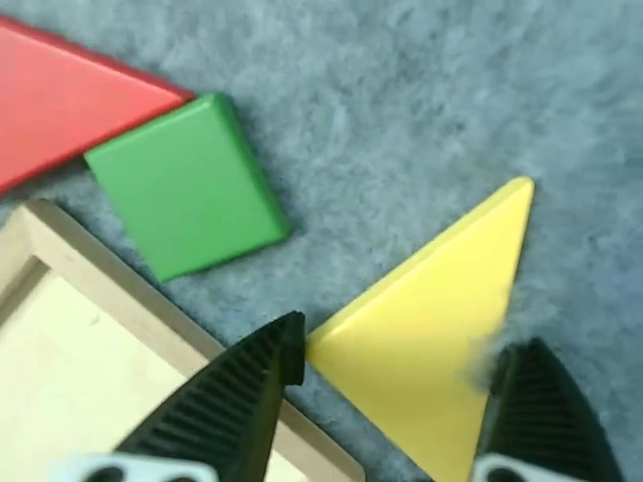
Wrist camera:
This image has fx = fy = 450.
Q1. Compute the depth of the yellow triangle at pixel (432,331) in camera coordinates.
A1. Looks like 11.5cm.

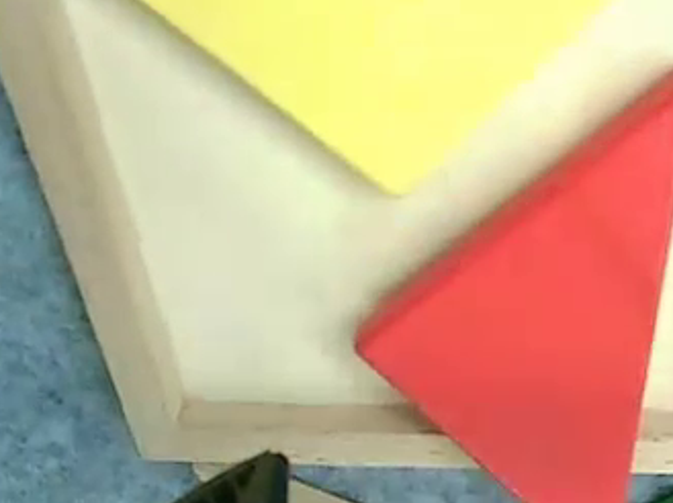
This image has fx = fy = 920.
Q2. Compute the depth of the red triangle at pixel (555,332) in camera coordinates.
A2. Looks like 15.2cm.

